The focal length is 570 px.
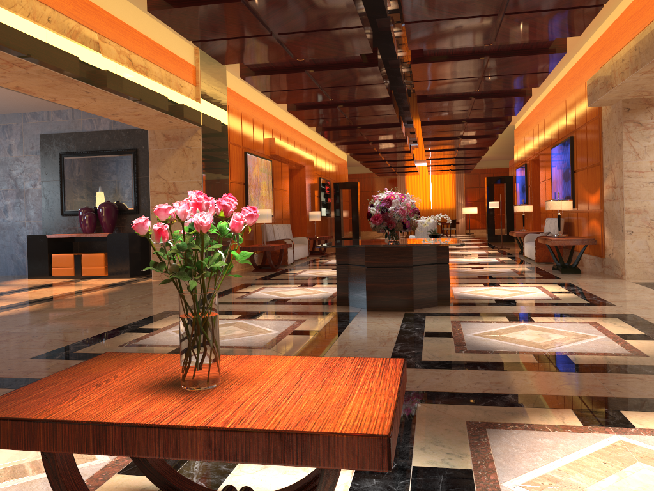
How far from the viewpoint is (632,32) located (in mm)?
7985

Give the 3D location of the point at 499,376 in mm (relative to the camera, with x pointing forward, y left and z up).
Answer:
(3627, -1103, -982)

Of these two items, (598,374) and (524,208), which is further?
(524,208)

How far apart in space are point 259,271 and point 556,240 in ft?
18.5

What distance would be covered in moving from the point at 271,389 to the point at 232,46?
20.8ft

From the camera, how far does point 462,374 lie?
12.1 feet

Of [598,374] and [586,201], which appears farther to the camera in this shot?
[586,201]

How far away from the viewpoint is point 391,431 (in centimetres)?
132

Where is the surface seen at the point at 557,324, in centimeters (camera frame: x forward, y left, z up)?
(528, -215, -95)

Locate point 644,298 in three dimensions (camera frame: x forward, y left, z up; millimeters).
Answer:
(6743, -3786, -898)

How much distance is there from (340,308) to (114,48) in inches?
182

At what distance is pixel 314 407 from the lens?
58.9 inches

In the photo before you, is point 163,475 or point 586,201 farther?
point 586,201

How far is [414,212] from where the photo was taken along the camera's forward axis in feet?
22.2

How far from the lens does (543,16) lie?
6443mm

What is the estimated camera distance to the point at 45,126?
11965mm

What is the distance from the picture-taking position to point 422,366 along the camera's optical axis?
3.92 m

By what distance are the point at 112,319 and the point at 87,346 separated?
1357 millimetres

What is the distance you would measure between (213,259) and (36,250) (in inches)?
430

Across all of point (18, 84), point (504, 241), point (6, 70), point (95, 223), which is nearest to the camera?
point (6, 70)

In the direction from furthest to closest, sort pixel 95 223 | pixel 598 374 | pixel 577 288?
pixel 95 223 → pixel 577 288 → pixel 598 374

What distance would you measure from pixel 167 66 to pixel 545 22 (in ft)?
18.6

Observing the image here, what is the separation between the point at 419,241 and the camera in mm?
6701
